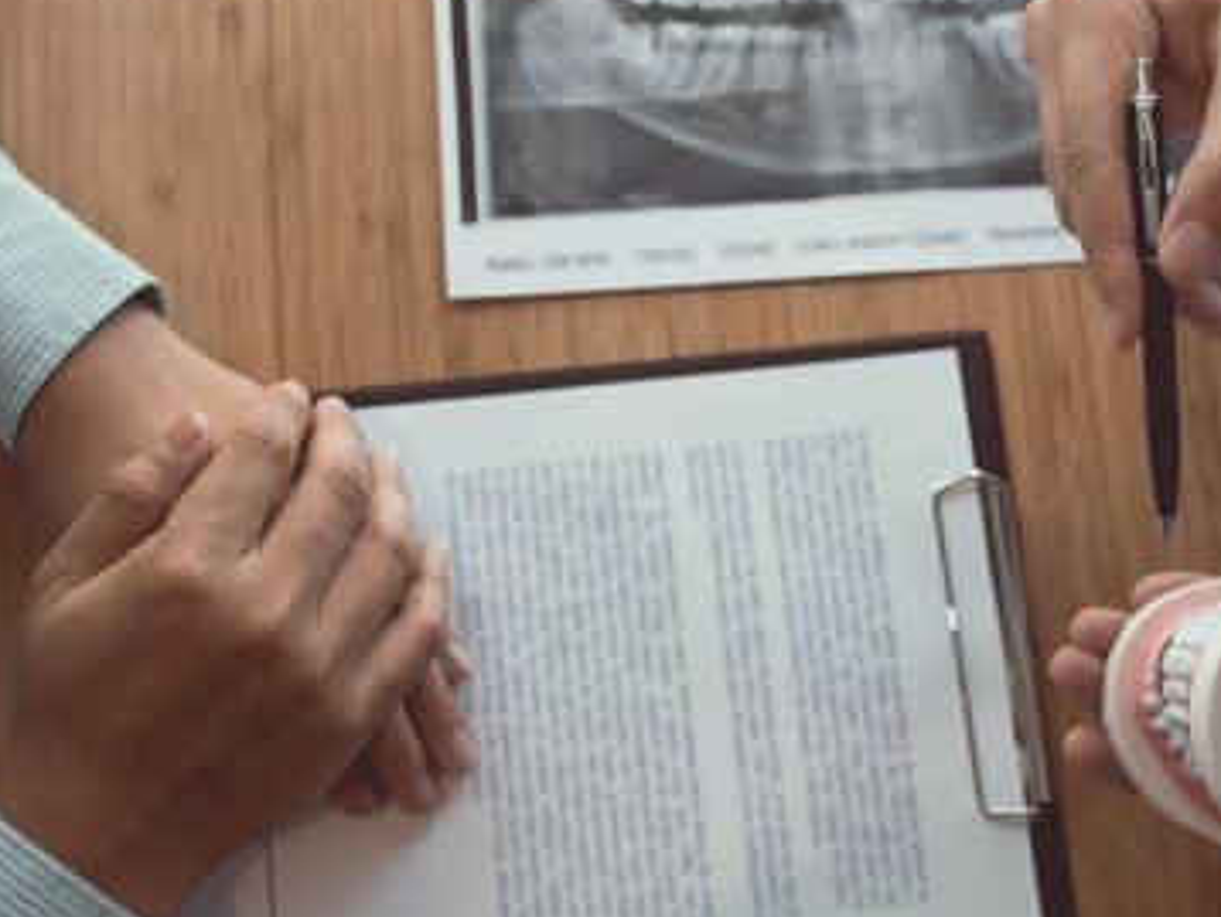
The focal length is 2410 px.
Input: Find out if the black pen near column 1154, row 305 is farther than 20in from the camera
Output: yep
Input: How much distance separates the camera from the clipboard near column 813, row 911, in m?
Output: 0.747m
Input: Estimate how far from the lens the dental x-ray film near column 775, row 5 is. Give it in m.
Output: 0.839m
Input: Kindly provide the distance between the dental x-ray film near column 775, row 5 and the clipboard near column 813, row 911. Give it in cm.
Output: 31.0cm
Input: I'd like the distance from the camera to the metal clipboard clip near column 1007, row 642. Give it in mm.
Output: 774mm
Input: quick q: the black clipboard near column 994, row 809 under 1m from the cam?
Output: yep
